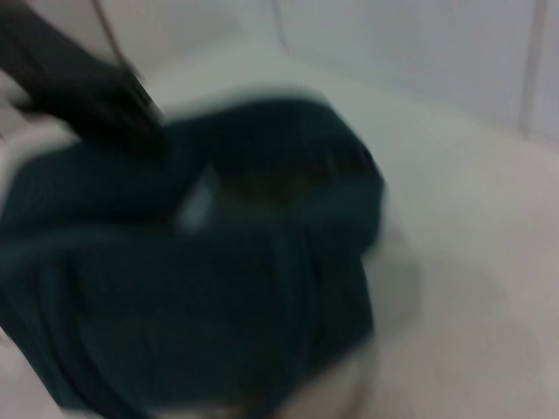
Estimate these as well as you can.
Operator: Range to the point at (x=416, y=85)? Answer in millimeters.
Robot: 591 mm.
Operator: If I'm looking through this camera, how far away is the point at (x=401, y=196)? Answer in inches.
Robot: 18.6 in.
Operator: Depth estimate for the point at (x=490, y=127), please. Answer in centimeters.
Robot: 51.8 cm.
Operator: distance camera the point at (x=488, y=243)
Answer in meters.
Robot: 0.414 m.
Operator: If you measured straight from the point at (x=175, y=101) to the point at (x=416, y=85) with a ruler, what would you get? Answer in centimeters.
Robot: 31.0 cm.
